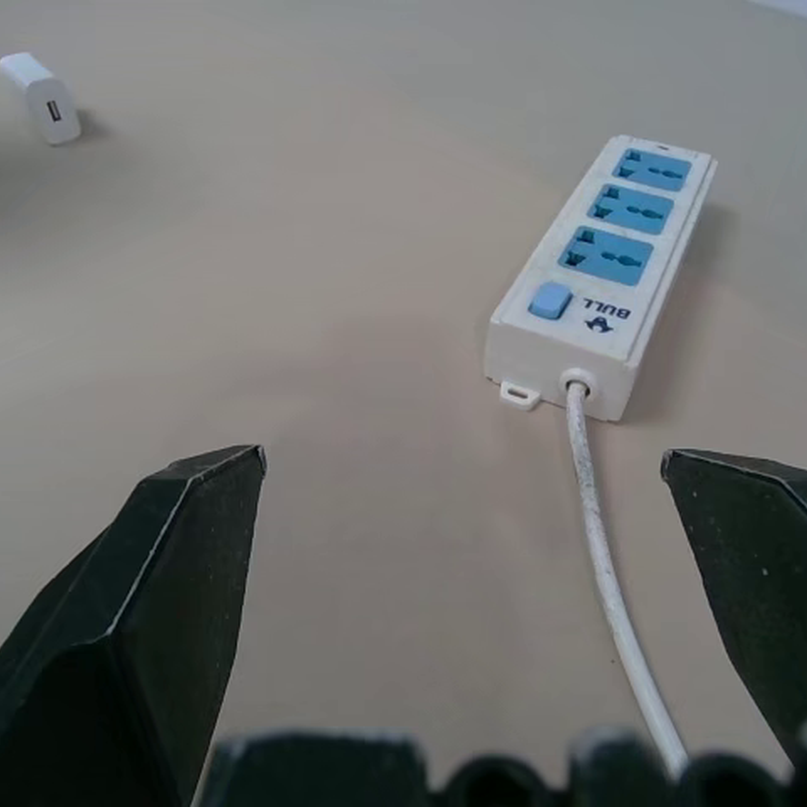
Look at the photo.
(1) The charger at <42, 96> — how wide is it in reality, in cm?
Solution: 2.4 centimetres
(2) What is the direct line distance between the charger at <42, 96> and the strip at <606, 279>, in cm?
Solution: That's roughly 34.4 centimetres.
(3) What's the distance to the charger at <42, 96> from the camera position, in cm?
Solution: It's roughly 38.6 centimetres from the lens.
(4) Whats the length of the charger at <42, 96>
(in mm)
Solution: 62 millimetres end to end.
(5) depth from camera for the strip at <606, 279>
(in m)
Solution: Close to 0.265 metres.
